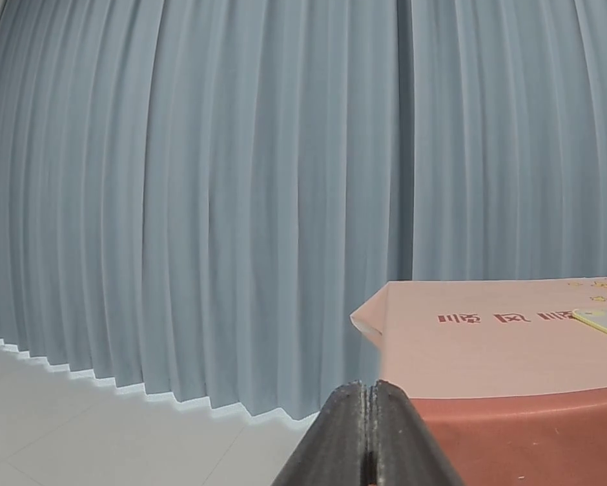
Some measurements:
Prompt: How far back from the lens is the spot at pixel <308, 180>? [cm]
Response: 137.5 cm

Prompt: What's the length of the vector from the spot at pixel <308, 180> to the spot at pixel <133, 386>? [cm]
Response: 145.7 cm

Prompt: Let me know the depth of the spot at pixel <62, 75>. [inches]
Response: 65.7 in

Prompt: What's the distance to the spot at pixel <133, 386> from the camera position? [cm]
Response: 171.0 cm

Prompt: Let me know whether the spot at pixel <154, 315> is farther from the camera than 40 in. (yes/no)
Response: yes

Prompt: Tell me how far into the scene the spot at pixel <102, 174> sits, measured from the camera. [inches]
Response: 63.6 in

